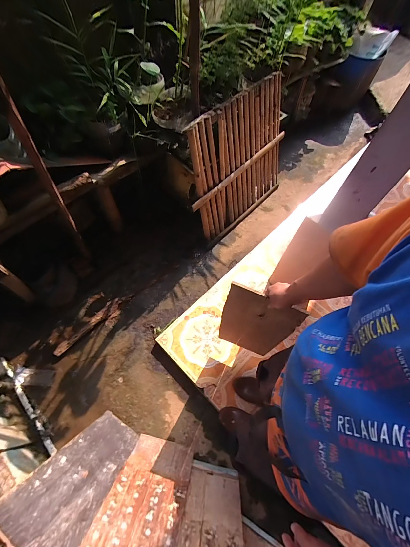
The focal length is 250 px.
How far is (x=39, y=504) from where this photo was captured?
29.65 inches

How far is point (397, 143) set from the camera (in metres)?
0.653

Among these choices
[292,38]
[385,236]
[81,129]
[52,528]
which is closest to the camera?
[385,236]

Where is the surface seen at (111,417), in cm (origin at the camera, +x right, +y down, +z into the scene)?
(-45.8, 70.5, 120.5)

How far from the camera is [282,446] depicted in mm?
500

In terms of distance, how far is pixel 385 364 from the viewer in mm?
229

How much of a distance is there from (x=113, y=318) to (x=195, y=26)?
1.413 m

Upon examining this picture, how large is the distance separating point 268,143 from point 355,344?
1.666 m

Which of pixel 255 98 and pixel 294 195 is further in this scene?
pixel 294 195

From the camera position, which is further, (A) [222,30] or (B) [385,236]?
(A) [222,30]

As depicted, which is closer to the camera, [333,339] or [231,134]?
[333,339]

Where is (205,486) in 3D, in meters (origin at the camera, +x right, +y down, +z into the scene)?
(0.001, 0.883, 1.025)

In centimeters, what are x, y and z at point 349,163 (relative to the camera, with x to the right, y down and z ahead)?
(113.6, -86.3, 193.3)

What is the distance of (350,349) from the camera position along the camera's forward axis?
0.318 m

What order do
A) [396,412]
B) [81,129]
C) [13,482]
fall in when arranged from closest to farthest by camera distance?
1. [396,412]
2. [13,482]
3. [81,129]

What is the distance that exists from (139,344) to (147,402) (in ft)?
0.979

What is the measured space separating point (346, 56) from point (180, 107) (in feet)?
4.919

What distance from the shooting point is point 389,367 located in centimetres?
22.3

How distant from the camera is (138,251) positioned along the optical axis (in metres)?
1.588

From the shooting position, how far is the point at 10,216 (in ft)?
3.302

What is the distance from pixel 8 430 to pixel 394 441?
4.497ft

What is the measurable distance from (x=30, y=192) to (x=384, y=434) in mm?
1265

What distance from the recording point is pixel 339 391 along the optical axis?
0.919 ft
